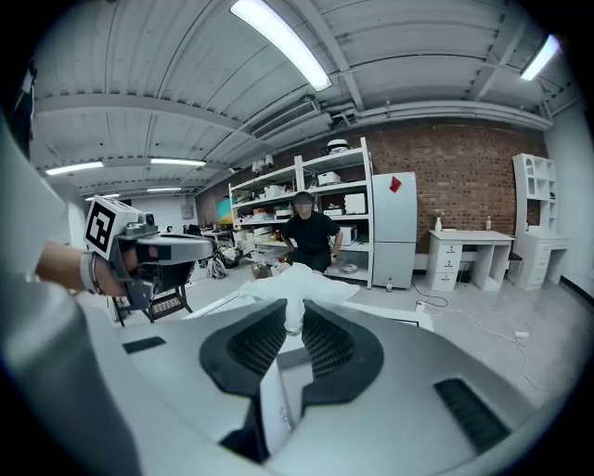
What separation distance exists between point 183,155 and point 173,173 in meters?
1.253

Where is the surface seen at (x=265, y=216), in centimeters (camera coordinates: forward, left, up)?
(272.7, 60.3, 35.2)

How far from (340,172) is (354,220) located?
88.6cm

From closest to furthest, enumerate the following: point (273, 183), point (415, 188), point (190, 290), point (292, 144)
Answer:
point (415, 188), point (190, 290), point (292, 144), point (273, 183)

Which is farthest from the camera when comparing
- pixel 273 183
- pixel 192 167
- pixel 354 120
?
pixel 192 167

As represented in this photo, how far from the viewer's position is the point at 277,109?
1811mm

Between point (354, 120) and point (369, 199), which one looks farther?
point (354, 120)

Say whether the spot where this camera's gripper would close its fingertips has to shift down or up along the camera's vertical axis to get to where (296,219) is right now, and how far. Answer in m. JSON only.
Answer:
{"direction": "up", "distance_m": 0.224}

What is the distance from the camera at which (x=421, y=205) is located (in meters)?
1.704

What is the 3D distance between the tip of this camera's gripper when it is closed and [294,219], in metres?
1.614

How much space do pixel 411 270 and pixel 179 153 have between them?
4.952 metres

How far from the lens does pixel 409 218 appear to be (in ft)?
4.610

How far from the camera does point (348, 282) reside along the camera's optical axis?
6.745 feet

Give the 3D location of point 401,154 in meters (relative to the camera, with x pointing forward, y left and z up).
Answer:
(1.715, -1.636, 1.233)

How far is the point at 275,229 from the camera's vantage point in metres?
3.051

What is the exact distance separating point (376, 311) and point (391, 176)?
1648mm

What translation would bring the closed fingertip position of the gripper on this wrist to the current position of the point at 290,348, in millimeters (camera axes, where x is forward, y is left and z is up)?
(171, 6, -216)

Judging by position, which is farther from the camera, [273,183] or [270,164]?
[273,183]

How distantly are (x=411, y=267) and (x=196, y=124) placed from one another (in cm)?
395.2

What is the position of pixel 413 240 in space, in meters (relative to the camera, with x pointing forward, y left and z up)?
(1.419, -1.425, -0.078)

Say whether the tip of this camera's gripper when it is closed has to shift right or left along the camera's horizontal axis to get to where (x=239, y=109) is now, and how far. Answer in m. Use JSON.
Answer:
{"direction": "left", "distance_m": 0.884}

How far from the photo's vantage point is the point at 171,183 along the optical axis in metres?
3.831

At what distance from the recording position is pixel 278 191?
2.523m

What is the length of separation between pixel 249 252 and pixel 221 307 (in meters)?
2.850

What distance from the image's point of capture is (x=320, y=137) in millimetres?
2290

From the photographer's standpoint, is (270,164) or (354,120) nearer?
(354,120)

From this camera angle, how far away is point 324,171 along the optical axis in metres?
2.429
